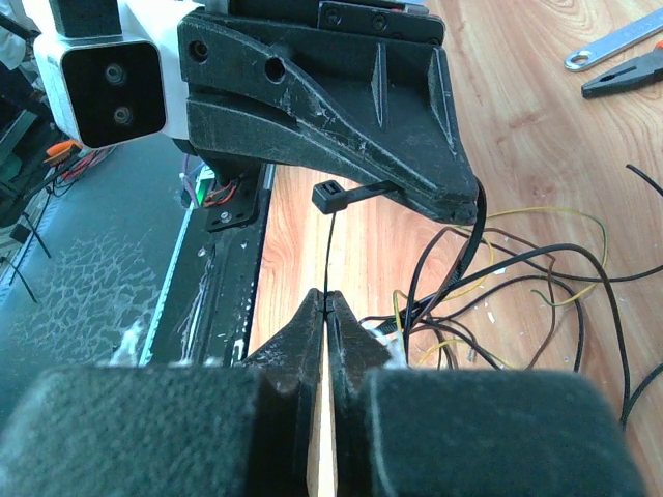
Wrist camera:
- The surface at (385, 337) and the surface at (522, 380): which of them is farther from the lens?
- Comparing the surface at (522, 380) and the surface at (385, 337), the more distant object is the surface at (385, 337).
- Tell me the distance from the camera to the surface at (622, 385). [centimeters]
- The camera sees the surface at (622, 385) at a depth of 24.2 cm.
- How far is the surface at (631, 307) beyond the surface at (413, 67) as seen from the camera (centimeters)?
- From the viewpoint, the surface at (631, 307) is farther than the surface at (413, 67) by approximately 10.7 cm.
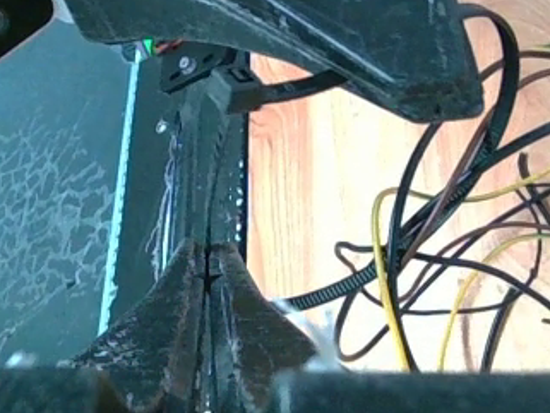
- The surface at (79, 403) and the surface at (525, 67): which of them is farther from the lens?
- Comparing the surface at (525, 67) and the surface at (79, 403), the more distant object is the surface at (525, 67).
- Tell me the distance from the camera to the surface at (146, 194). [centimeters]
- The camera sees the surface at (146, 194) at a depth of 49.4 cm.
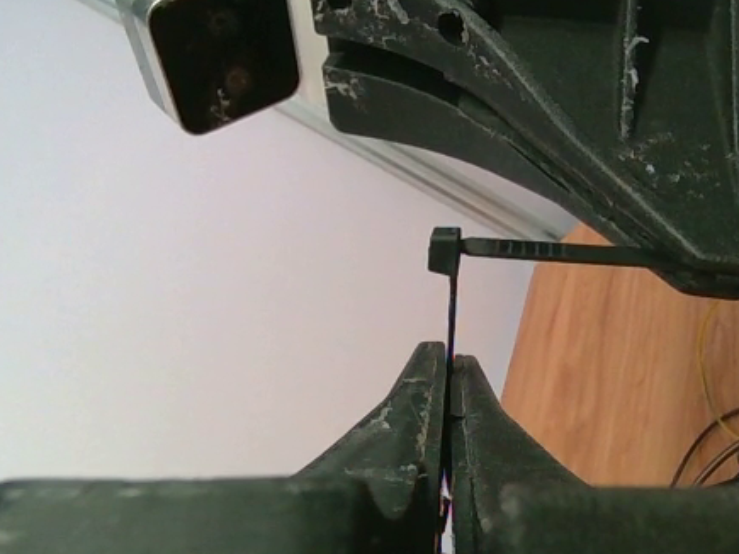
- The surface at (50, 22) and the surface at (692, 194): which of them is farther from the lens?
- Comparing the surface at (692, 194) and the surface at (50, 22), the more distant object is the surface at (50, 22).
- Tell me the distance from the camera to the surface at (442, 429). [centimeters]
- The camera sees the surface at (442, 429) at a depth of 9.6 cm.
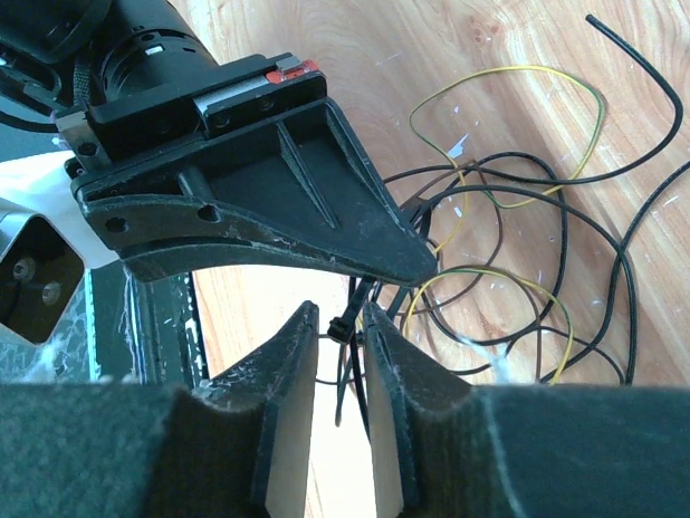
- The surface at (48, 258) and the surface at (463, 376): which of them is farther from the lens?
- Comparing the surface at (463, 376) and the surface at (48, 258), the more distant object is the surface at (463, 376).
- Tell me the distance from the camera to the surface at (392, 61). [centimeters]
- The camera sees the surface at (392, 61) at a depth of 31.2 cm.
